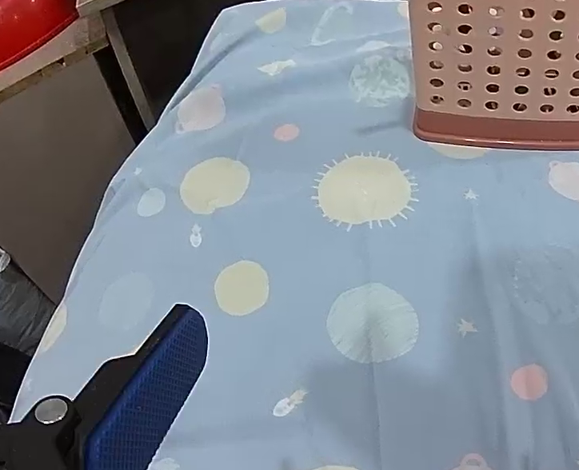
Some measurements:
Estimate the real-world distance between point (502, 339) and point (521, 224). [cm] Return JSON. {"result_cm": 7.9}
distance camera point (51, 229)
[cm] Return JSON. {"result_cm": 80.1}
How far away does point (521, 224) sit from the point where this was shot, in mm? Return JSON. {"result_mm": 274}
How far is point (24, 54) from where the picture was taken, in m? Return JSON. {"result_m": 0.659}
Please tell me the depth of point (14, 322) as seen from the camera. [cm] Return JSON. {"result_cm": 82.7}
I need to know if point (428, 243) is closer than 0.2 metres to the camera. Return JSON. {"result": false}
